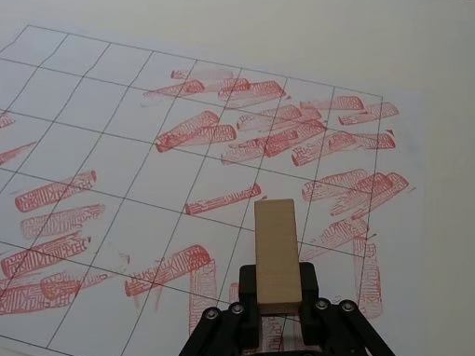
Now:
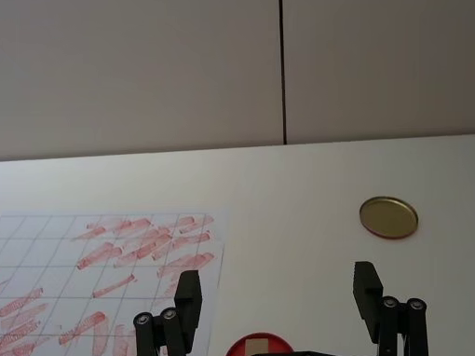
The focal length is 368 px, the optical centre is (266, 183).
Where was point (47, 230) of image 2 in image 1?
[103, 66]
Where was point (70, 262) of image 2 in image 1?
[143, 134]
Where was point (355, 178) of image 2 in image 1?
out of view
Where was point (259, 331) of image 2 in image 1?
out of view
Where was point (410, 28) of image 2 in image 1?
out of view
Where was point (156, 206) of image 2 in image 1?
[293, 63]
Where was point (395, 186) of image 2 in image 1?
out of view
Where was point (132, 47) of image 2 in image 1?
out of view
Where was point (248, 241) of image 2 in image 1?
[467, 168]
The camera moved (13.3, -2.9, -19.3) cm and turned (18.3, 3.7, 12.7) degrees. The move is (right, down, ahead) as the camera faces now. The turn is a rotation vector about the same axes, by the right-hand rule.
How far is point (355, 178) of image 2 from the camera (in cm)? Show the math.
Match in image 1: out of view, so can't triangulate
Depth ≈ 49.2 cm
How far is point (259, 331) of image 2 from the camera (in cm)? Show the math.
Match in image 1: out of view, so can't triangulate
Depth ≈ 34.1 cm
